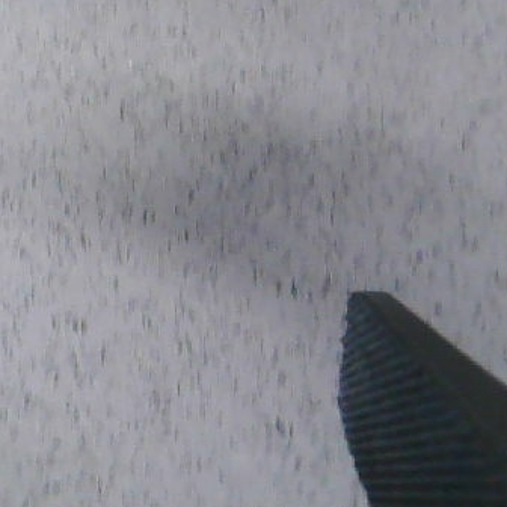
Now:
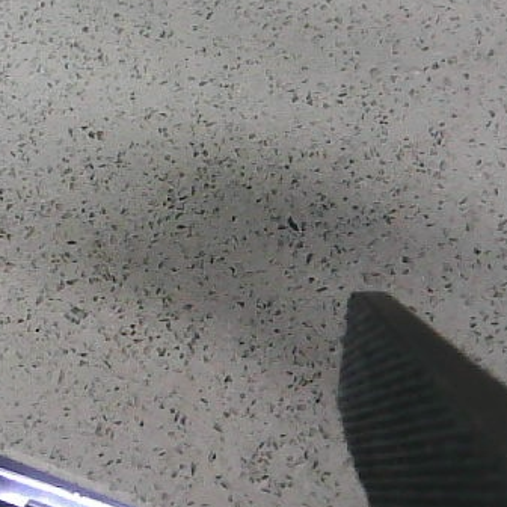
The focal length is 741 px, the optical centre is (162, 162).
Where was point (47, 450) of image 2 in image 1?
out of view
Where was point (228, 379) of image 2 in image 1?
out of view
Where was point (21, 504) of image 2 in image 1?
out of view
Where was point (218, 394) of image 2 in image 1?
out of view
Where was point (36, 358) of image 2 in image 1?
out of view
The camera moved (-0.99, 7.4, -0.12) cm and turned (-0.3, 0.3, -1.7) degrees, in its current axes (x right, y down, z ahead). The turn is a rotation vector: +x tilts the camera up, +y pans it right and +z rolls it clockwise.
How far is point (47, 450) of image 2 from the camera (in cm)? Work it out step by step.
In image 1: out of view, so can't triangulate
Estimated depth ~ 25.1 cm
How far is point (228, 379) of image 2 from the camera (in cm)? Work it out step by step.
In image 1: out of view, so can't triangulate
Estimated depth ~ 25.0 cm
